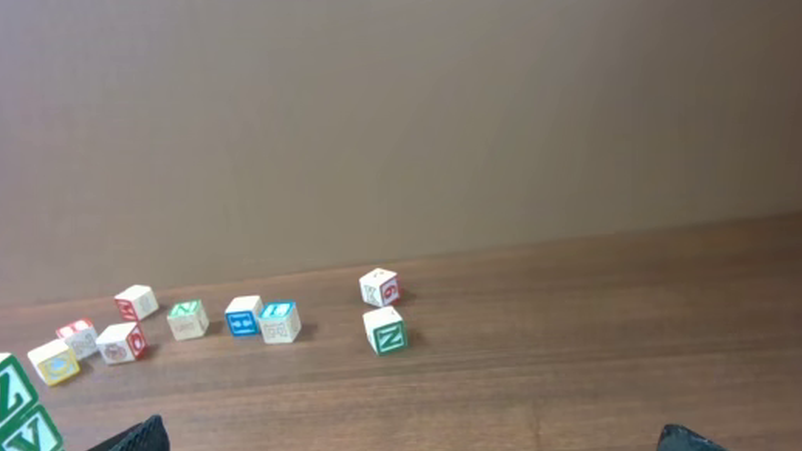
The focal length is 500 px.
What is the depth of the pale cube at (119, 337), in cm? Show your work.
Physical size ≈ 3.9 cm
Opposite edges: (115, 324), (127, 361)
Size in the image = √((127 - 115)² + (361 - 324)²) = 39 px
Distance = focal length × physical size / size in the image = 500 × 3.9 / 39 = 50.0 cm
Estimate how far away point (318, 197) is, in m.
0.611
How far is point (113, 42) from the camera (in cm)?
53.4
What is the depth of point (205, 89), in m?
0.555
